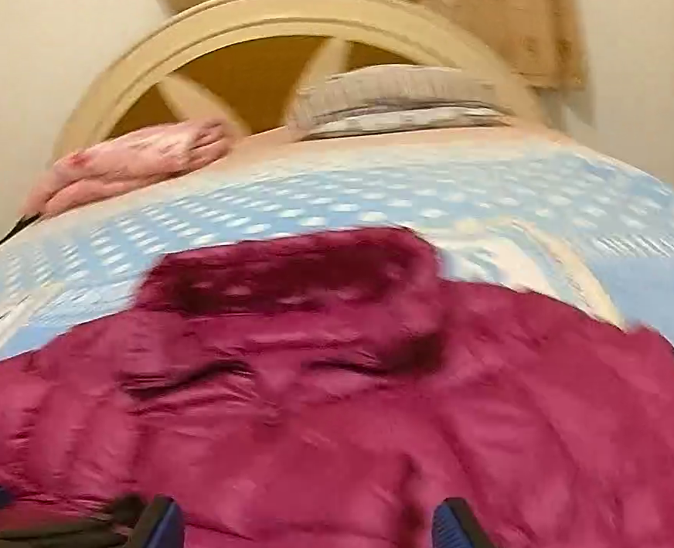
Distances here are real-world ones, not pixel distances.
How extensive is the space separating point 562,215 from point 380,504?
1.535 feet

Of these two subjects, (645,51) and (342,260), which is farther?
(645,51)

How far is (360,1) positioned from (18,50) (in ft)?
4.248

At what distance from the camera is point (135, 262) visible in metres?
0.565

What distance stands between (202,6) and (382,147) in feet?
2.910

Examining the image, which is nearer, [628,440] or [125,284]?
[628,440]

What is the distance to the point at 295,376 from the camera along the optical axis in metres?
0.269

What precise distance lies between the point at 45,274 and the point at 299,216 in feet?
1.259

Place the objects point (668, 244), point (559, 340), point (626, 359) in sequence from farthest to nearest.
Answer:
1. point (668, 244)
2. point (559, 340)
3. point (626, 359)

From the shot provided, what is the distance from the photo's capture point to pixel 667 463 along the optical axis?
0.151 meters

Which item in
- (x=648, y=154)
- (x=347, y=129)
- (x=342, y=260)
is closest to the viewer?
(x=342, y=260)

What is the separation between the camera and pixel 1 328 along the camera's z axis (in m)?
0.465

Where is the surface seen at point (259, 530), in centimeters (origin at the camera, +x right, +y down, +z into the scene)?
(-2.9, 9.5, 15.7)

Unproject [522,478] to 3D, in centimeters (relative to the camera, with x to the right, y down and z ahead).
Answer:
(7.5, 7.7, 16.6)

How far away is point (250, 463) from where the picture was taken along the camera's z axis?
18.9 cm

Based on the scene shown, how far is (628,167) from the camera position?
742 mm

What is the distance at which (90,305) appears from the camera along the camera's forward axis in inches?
18.26

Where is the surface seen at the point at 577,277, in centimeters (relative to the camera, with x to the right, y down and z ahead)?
(20.7, -0.6, 37.5)

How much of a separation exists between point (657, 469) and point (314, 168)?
821mm

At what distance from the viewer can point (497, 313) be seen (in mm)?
287

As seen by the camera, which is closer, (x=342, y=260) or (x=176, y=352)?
(x=176, y=352)

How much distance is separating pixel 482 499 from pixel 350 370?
11.3 cm

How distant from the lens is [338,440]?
0.656ft
